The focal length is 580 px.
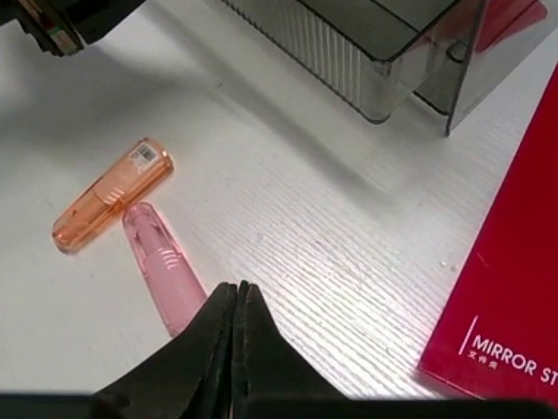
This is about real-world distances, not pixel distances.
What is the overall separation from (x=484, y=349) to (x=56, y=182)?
0.886ft

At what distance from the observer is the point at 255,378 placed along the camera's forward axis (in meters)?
0.085

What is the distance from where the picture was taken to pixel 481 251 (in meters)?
0.304

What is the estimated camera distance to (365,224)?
0.327m

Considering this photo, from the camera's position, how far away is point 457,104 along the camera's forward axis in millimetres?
328

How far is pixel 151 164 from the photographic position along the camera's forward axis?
0.347 m

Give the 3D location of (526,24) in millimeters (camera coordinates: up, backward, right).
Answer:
(101, -321, 135)

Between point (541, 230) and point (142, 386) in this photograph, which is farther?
point (541, 230)

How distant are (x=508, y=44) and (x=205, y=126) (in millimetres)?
184

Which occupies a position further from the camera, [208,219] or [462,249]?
[208,219]

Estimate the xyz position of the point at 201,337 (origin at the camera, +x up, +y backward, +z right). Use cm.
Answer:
(-2.4, -10.5, -1.4)

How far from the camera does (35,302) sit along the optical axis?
0.328 meters

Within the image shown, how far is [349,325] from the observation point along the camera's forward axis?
303 millimetres

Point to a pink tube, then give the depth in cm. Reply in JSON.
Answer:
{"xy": [160, 262], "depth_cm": 31.8}

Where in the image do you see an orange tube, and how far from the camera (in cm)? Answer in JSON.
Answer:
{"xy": [112, 195], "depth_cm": 34.1}

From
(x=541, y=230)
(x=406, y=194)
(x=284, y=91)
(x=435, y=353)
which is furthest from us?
(x=284, y=91)

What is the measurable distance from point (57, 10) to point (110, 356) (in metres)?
0.182

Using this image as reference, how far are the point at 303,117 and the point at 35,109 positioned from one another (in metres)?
0.185

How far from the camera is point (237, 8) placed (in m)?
0.395
